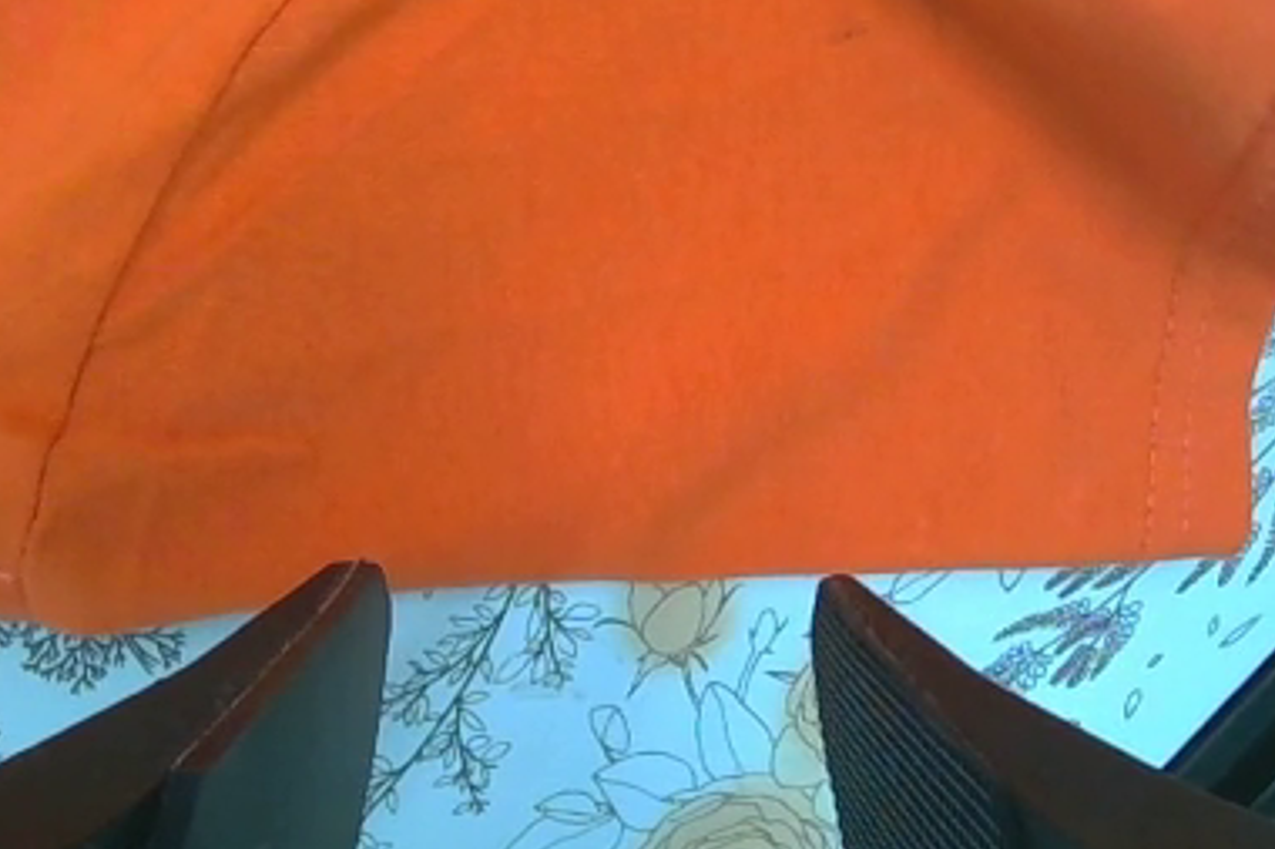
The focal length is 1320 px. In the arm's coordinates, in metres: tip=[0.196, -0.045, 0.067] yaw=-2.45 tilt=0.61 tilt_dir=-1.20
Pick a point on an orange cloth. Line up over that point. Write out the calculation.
Orange cloth: at (206, 109)
Going straight down, the gripper lands at: (517, 450)
Offset right in the picture ~ -0.041 m
Offset up in the picture ~ 0.051 m
Picture right, in the arm's axes = (cos(yaw), sin(yaw)) = (cos(-2.45), sin(-2.45)) = (-0.770, -0.638)
Picture up, in the arm's axes = (-sin(yaw), cos(yaw)) = (0.638, -0.770)
Move = offset right * picture right + offset up * picture up = -0.041 * (-0.770, -0.638) + 0.051 * (0.638, -0.770) = (0.064, -0.013) m
Target = tip + move = (0.196, -0.045) + (0.064, -0.013) = (0.260, -0.058) m
Distance to move = sqrt(0.064**2 + (-0.013)**2) = 0.065 m
Lined up to begin with (within 0.02 m)? 0.065 >= 0.02, so no
